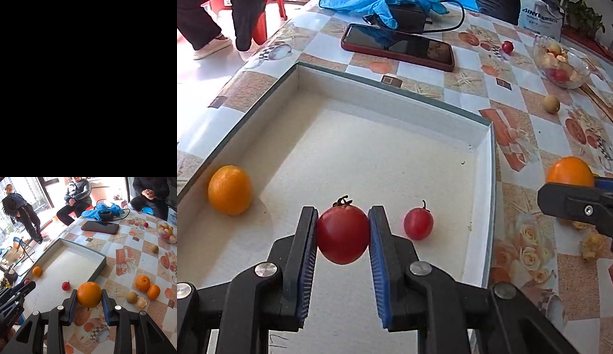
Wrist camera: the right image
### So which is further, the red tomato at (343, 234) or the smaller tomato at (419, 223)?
the smaller tomato

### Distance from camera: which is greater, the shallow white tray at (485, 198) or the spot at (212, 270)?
the shallow white tray at (485, 198)

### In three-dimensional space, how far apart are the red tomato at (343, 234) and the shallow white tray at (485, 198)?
roughly 145 mm

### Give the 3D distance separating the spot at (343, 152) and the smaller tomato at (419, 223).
roughly 93 mm

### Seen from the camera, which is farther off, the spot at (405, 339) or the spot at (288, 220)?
the spot at (288, 220)

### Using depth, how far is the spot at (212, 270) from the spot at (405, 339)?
roughly 137 mm

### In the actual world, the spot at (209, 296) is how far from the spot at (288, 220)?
roughly 133 mm

